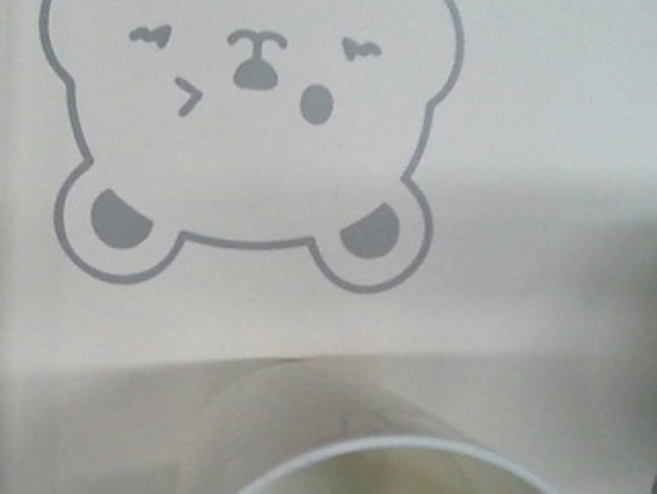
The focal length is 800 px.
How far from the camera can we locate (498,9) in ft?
0.685

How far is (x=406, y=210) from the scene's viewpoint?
0.675ft

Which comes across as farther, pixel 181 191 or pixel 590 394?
pixel 590 394

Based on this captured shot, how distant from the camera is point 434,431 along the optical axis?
14.0cm

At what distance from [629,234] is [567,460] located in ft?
0.202

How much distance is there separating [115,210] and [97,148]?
0.015 meters

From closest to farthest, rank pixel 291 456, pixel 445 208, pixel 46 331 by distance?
pixel 291 456 < pixel 46 331 < pixel 445 208

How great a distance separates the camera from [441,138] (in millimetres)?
207

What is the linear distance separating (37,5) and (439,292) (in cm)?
12.1

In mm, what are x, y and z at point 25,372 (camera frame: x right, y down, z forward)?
(-74, 30, 185)

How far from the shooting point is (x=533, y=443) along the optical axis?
0.217m

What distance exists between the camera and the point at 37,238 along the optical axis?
0.184m

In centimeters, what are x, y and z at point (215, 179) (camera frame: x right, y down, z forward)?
(-2.8, -1.7, 19.4)

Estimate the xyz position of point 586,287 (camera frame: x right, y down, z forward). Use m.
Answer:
(0.067, 0.011, 0.218)

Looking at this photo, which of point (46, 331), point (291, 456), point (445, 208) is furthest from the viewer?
point (445, 208)

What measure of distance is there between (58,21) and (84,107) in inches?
0.82

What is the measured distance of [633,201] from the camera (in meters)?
0.220

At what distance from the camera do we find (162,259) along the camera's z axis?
0.629ft

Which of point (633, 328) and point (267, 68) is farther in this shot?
point (633, 328)

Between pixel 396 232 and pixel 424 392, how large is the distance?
1.66 inches

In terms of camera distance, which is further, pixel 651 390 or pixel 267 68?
pixel 651 390

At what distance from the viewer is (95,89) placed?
0.610 feet

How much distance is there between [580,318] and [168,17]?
13.1 centimetres
